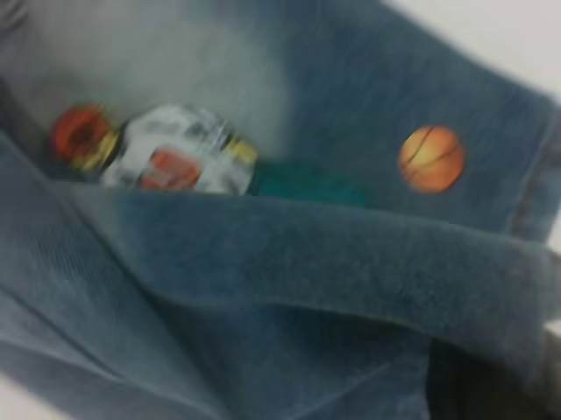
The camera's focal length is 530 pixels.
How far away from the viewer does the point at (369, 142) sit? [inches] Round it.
11
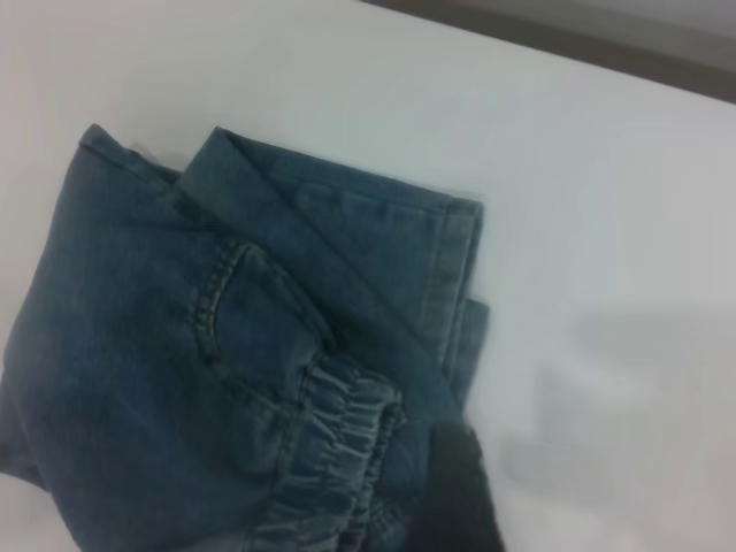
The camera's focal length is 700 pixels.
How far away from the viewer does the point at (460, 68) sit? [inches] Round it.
17
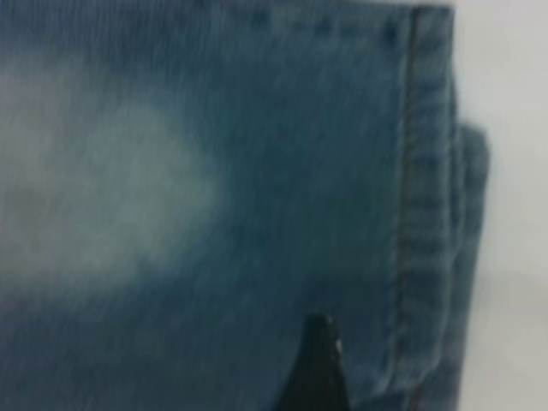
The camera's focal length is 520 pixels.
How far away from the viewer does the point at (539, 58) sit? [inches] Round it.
10
